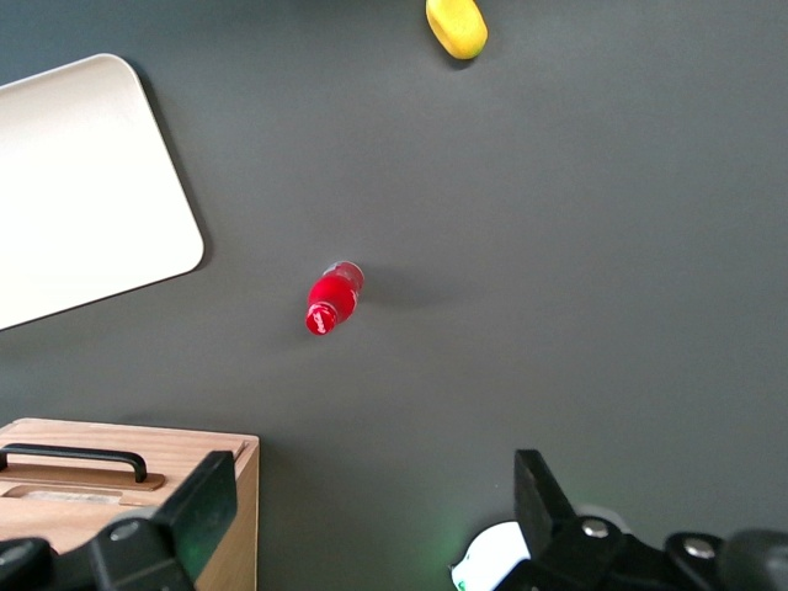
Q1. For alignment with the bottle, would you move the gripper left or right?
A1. left

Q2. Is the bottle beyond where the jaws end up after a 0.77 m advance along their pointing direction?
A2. no

